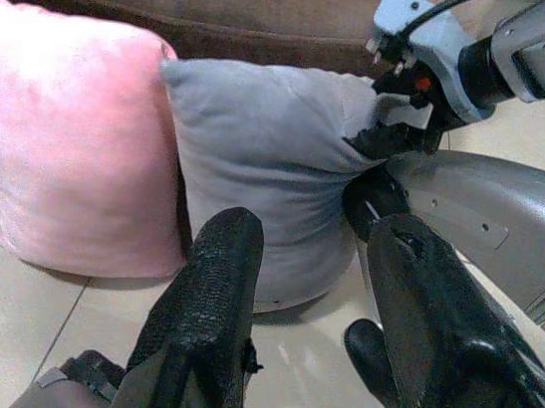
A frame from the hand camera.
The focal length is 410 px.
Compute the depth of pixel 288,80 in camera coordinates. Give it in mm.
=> 337 mm
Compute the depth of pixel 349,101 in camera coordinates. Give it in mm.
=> 349 mm
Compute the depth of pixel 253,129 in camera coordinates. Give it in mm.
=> 360 mm
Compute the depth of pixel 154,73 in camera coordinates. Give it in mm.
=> 372 mm
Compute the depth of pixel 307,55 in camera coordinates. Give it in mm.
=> 446 mm
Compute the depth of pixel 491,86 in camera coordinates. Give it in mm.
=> 271 mm
